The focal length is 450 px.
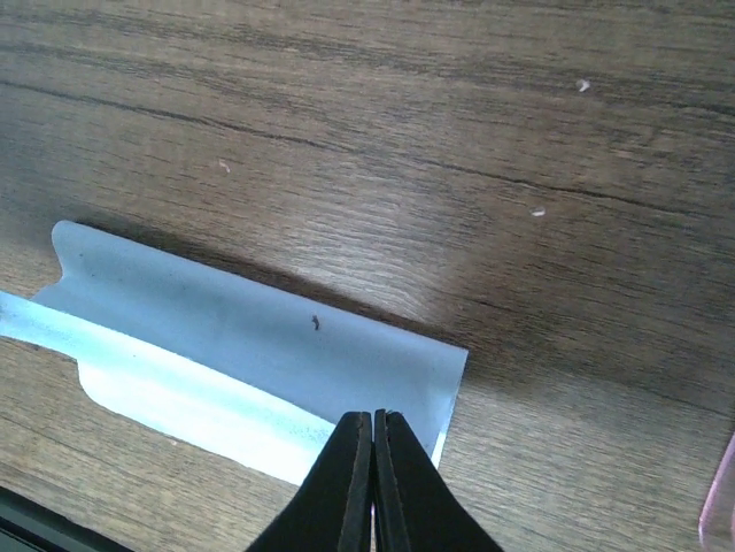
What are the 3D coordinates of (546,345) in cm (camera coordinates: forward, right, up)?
(11.0, 4.4, -1.7)

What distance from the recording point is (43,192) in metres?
0.150

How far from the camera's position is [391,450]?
75mm

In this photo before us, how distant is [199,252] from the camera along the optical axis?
0.136 meters

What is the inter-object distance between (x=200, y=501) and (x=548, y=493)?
12.3 centimetres

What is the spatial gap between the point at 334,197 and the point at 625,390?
8.6 cm

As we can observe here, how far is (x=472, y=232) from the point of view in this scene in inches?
4.26

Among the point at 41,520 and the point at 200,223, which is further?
the point at 41,520

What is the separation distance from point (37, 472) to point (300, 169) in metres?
0.186

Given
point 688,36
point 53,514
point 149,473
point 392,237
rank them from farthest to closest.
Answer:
1. point 53,514
2. point 149,473
3. point 392,237
4. point 688,36

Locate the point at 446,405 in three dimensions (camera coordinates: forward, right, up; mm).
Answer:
(120, 22, -35)

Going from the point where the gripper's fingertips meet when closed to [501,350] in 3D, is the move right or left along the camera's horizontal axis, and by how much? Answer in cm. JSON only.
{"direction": "right", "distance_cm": 3.3}

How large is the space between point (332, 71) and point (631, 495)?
130 millimetres

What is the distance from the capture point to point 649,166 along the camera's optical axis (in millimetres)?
93

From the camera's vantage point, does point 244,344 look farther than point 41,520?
No

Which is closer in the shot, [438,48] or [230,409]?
[438,48]

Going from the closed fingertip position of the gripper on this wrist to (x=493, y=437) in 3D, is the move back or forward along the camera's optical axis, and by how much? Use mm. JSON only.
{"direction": "forward", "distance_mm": 26}

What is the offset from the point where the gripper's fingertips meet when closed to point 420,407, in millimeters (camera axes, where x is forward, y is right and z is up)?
(27, 14, -1)

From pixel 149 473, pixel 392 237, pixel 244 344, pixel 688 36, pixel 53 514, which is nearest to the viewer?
pixel 688 36

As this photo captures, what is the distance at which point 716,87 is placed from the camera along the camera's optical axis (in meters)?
0.086

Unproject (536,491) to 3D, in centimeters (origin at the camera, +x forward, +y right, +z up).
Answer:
(12.1, 4.7, -5.9)

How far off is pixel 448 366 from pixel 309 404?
0.043m

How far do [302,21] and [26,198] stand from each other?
0.116 metres

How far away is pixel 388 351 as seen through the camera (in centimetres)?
12.2

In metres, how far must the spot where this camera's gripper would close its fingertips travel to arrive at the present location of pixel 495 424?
0.042

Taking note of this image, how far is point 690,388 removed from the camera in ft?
0.334

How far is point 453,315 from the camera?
0.378 feet
